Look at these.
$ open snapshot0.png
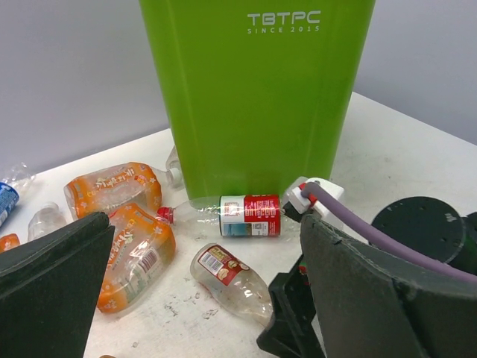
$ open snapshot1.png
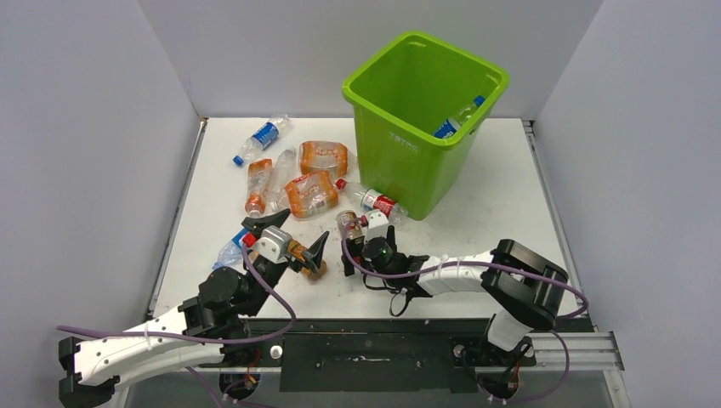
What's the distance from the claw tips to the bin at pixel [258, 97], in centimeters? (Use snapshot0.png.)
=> ~28.9 centimeters
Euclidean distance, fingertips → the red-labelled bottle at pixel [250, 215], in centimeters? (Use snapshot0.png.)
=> ~33.5 centimeters
